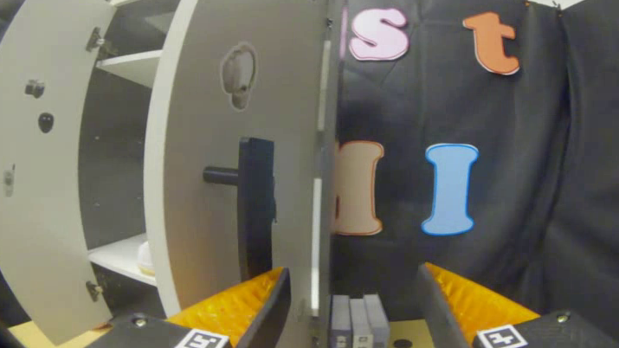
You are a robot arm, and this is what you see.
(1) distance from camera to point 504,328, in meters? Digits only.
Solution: 0.061
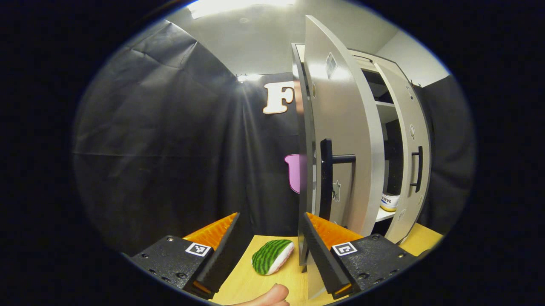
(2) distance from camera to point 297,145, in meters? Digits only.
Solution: 0.820
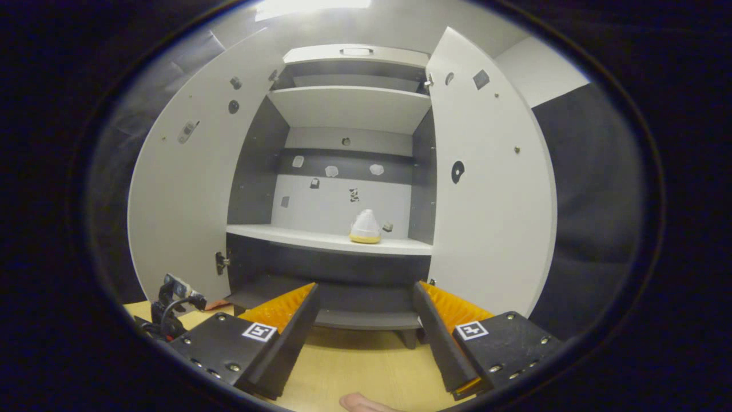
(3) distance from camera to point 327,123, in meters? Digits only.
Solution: 0.609
